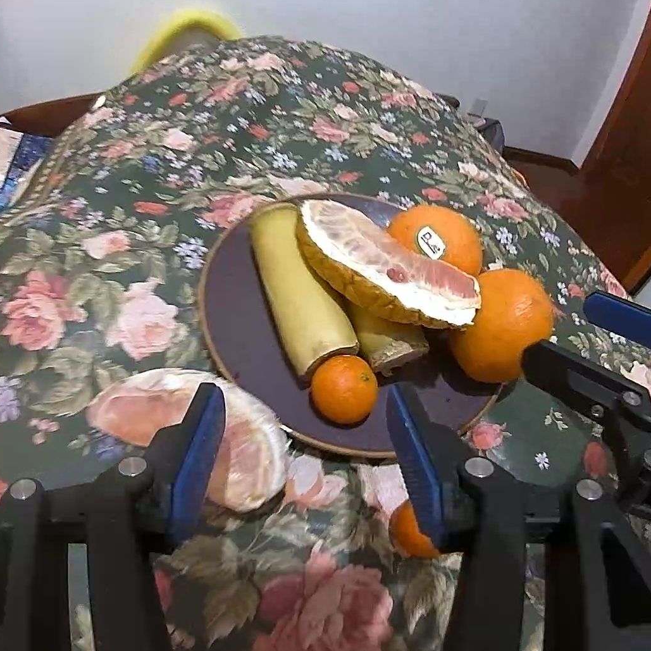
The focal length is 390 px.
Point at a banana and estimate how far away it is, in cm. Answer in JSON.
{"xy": [312, 323], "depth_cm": 19.3}
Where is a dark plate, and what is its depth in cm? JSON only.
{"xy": [235, 315], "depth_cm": 21.2}
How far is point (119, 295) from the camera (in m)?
0.212
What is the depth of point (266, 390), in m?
0.188
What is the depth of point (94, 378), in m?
0.181
